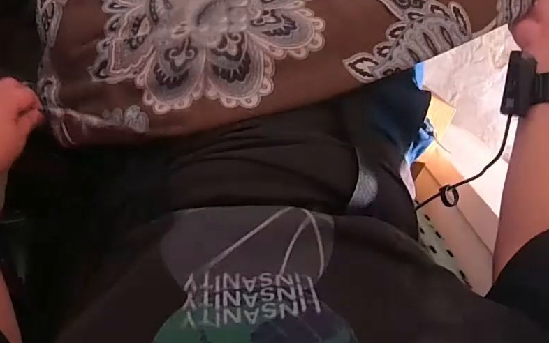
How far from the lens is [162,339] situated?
242 mm

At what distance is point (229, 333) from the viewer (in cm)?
25.3

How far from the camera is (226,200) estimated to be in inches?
13.10

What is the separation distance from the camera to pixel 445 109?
629 millimetres

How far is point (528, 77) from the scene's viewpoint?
41.1cm

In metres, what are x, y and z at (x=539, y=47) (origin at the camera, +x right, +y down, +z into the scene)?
(0.323, -0.123, 0.426)

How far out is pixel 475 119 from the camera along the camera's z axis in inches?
50.96

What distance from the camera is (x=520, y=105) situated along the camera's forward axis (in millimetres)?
415

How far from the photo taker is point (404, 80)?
46.5 centimetres

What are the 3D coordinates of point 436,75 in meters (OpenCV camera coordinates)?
(0.519, -0.279, 1.266)

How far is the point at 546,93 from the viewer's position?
0.417 meters

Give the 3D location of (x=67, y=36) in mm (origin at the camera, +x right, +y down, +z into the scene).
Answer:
(-228, -142, 414)
